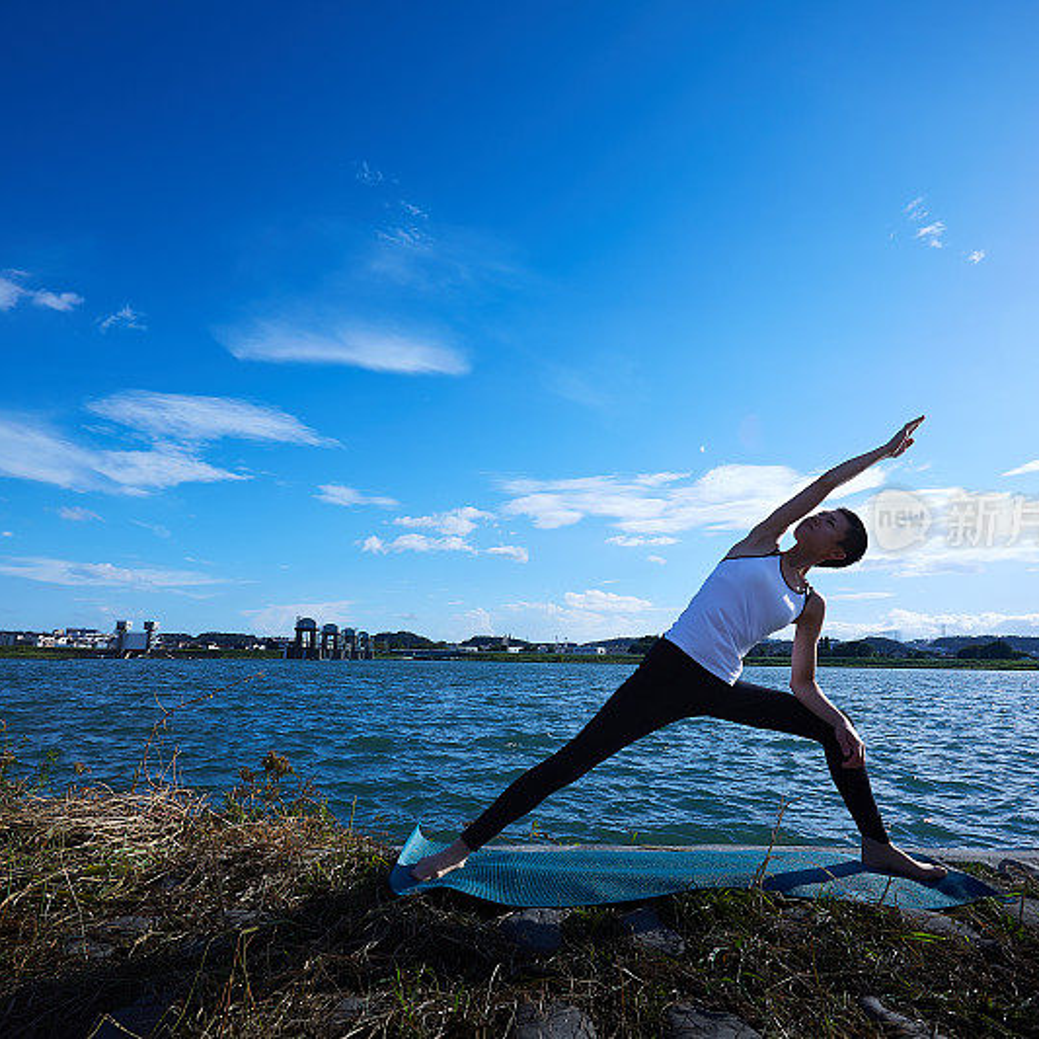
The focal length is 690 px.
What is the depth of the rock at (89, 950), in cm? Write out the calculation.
Endpoints: (64, 945), (113, 953)
Actual span ≈ 18.9 cm
Span in pixels = sqrt((113 - 64)^2 + (953 - 945)^2) = 50 px
Distance from the camera = focal length * actual span / span in pixels = 690 * 18.9 / 50 = 260.8 cm
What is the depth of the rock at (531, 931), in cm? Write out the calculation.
Endpoints: (499, 928), (562, 928)
Actual span ≈ 27.3 cm
Span in pixels = 562 - 499 = 63 px
Distance from the camera = focal length * actual span / span in pixels = 690 * 27.3 / 63 = 299.0 cm
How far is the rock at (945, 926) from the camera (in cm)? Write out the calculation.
Endpoints: (902, 915), (980, 935)
Actual span ≈ 35.7 cm
Span in pixels = sqrt((980 - 902)^2 + (935 - 915)^2) = 81 px
Distance from the camera = focal length * actual span / span in pixels = 690 * 35.7 / 81 = 304.1 cm
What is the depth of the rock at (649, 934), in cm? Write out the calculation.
Endpoints: (631, 910), (676, 955)
Actual span ≈ 27.2 cm
Span in pixels = sqrt((676 - 631)^2 + (955 - 910)^2) = 64 px
Distance from the camera = focal length * actual span / span in pixels = 690 * 27.2 / 64 = 293.2 cm
